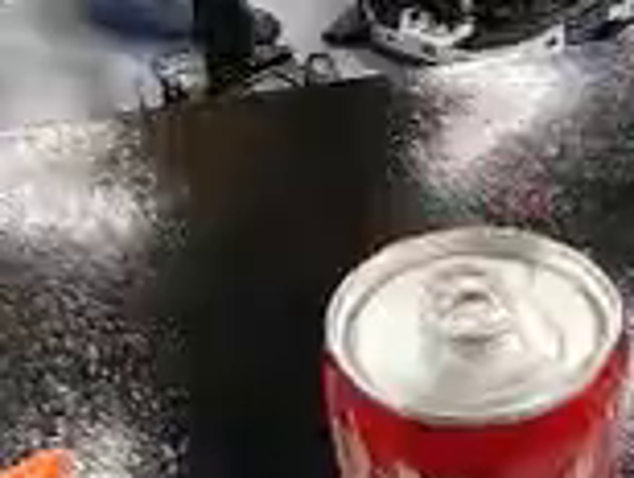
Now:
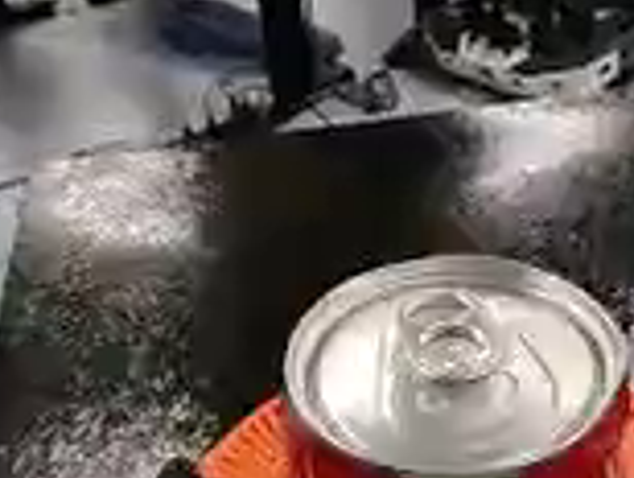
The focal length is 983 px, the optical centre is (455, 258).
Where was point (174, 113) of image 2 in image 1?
[104, 99]
